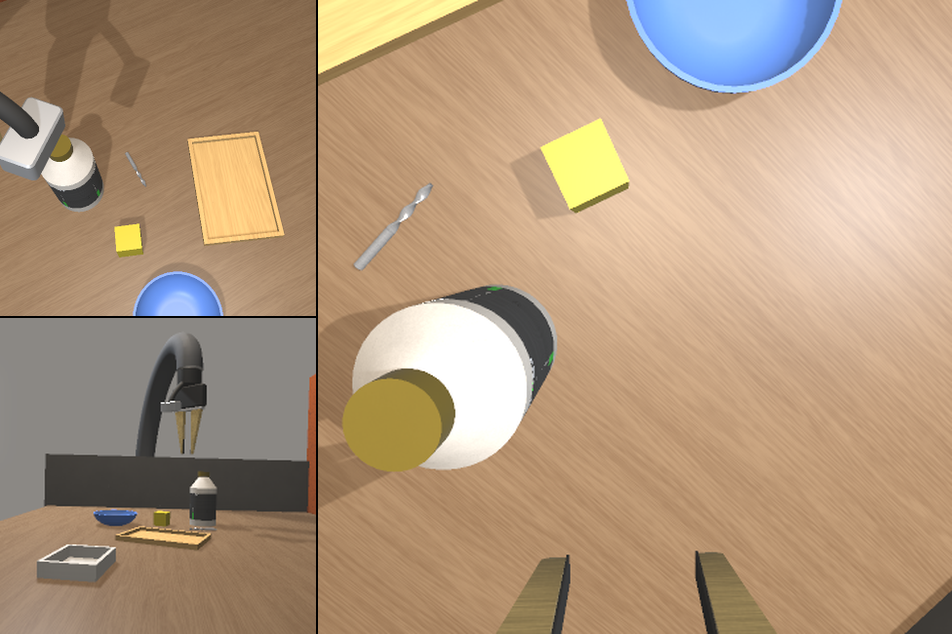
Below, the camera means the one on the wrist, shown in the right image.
Comparing the bottle located at <448, 380> with the block located at <586, 167>, the object at greater depth is the block.
Taking depth into account, the block located at <586, 167> and the bottle located at <448, 380> are 12.7 centimetres apart.
From where the picture was taken, the spot at pixel <817, 93> is about 27.5 centimetres away.
The spot at pixel <671, 606> is at a depth of 31.6 centimetres.
The distance from the camera to the spot at pixel <485, 222> is 28.0 centimetres.
As far as I can tell, the spot at pixel <555, 515> is 30.5 centimetres from the camera.
